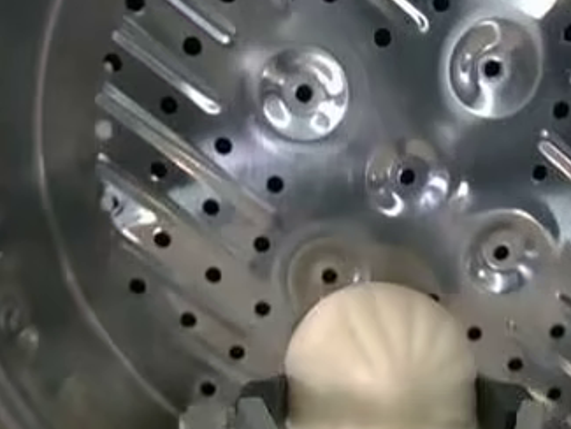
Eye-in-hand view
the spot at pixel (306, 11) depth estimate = 21.5 centimeters
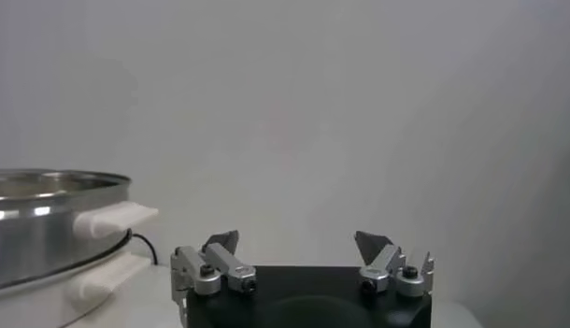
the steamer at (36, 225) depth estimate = 25.2 centimeters
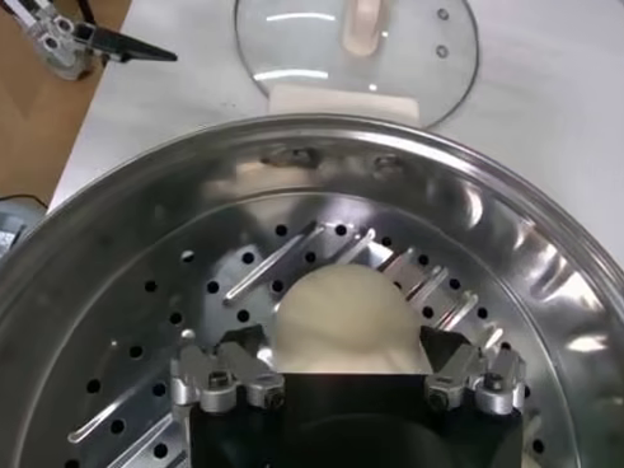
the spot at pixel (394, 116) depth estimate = 21.7 centimeters
